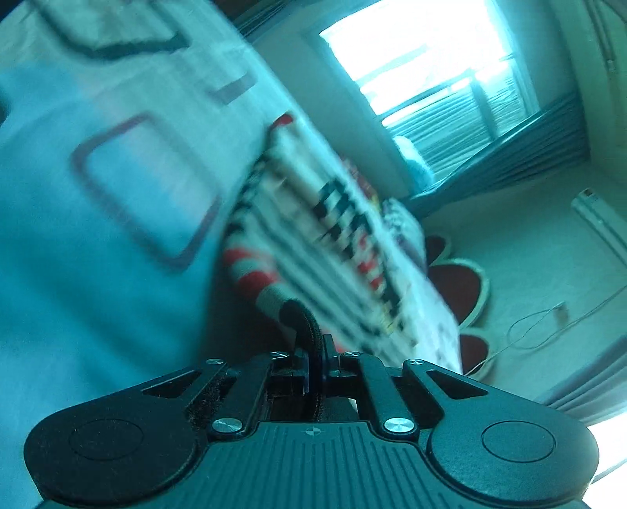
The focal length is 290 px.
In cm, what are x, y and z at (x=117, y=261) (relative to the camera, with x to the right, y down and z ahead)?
(-9.2, -0.5, 11.5)

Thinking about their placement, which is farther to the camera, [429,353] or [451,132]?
[451,132]

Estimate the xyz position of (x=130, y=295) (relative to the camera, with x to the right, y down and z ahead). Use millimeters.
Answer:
(-85, 11, 116)

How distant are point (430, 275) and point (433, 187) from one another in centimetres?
75.9

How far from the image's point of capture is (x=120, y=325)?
106 millimetres

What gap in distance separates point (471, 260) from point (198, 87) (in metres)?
2.293

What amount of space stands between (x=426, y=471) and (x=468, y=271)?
7.392 feet

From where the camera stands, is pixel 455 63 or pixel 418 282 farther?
pixel 455 63

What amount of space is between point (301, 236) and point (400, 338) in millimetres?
261

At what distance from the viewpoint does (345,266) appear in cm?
36.4

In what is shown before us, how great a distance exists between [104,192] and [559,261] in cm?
237.6

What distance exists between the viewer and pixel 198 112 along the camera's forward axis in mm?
225

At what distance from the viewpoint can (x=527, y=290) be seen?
64.20 inches

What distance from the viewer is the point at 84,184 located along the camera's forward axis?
10.5 cm

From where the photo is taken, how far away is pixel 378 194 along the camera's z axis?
2.291 m

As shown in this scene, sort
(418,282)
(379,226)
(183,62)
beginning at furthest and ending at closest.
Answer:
1. (418,282)
2. (379,226)
3. (183,62)

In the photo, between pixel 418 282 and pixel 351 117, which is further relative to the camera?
pixel 351 117

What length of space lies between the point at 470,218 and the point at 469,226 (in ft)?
0.329

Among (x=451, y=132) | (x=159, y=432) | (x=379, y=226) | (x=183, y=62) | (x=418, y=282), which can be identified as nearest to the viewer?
(x=159, y=432)

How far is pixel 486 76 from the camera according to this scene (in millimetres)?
1603

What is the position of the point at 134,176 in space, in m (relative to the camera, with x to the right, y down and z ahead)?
(-0.103, -0.055, 0.139)

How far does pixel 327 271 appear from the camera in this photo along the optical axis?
1.019 feet

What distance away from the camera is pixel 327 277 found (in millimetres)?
304
